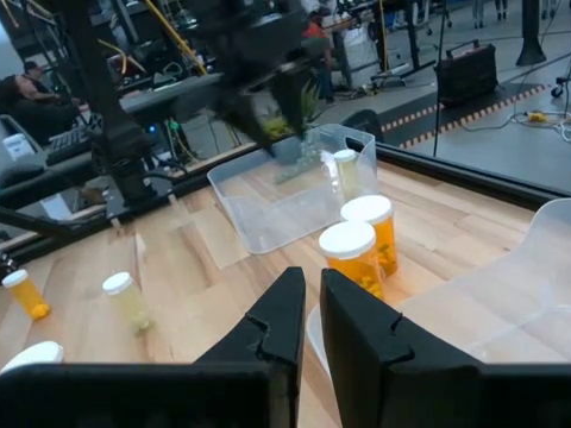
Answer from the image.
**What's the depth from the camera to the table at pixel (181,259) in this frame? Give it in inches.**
20 inches

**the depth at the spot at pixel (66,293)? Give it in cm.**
50 centimetres

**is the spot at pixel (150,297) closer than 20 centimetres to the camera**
no

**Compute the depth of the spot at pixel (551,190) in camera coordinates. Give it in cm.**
37 centimetres

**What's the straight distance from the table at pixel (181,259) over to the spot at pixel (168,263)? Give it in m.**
0.02 metres

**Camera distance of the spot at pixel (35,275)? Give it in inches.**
23 inches

